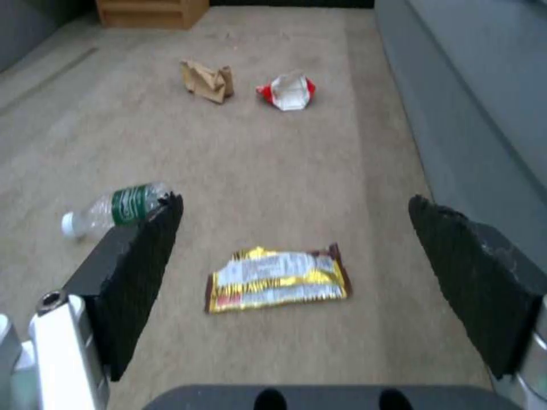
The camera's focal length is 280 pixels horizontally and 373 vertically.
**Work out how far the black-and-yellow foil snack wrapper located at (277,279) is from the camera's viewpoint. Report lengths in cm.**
40.7

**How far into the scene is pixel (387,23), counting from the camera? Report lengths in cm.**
94.1

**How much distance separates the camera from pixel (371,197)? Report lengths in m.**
0.522

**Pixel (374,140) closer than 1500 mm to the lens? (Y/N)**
Y

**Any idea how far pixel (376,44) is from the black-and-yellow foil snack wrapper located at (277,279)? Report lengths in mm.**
905

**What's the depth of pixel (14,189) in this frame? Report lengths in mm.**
563

